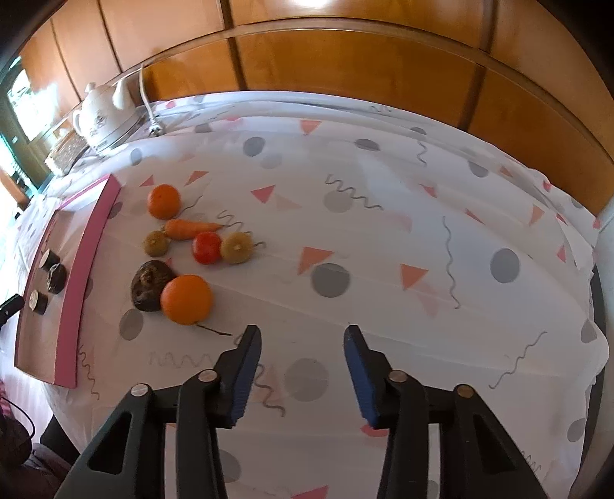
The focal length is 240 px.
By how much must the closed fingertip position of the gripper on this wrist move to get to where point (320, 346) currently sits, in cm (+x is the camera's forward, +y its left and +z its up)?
(3.4, -1.2, -2.0)

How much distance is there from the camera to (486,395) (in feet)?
0.416

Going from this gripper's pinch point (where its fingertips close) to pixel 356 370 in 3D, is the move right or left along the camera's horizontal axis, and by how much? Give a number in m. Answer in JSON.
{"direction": "right", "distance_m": 0.022}

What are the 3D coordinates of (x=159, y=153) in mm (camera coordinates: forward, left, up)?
(290, 225, 179)

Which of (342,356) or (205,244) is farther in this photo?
(205,244)

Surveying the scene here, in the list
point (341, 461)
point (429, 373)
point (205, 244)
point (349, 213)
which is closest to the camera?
point (341, 461)

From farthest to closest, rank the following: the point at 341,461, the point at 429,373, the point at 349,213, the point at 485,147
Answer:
1. the point at 485,147
2. the point at 349,213
3. the point at 429,373
4. the point at 341,461

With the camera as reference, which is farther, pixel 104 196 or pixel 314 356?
pixel 104 196

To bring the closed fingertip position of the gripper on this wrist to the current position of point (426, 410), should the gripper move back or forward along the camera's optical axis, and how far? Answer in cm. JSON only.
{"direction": "back", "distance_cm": 7.4}

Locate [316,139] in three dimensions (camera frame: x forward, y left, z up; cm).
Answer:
(25.2, -1.7, 15.2)

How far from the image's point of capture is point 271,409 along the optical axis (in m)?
0.142

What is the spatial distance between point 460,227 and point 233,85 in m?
0.442

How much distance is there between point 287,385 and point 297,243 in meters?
0.117

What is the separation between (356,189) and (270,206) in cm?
9.1

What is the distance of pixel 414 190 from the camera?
7.81 inches

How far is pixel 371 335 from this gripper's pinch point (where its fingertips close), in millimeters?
62

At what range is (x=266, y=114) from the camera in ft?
0.992

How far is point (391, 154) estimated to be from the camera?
0.231 metres

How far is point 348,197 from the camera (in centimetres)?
22.9

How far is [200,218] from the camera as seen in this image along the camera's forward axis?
229mm

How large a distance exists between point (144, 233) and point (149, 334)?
121 millimetres

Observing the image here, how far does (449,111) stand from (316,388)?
1.290ft

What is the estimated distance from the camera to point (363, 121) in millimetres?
270

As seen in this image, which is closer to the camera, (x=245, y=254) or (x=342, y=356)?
(x=342, y=356)

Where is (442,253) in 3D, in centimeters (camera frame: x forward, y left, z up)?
(18.9, -12.9, 1.3)

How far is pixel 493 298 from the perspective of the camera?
160 mm

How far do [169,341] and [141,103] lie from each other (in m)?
0.625
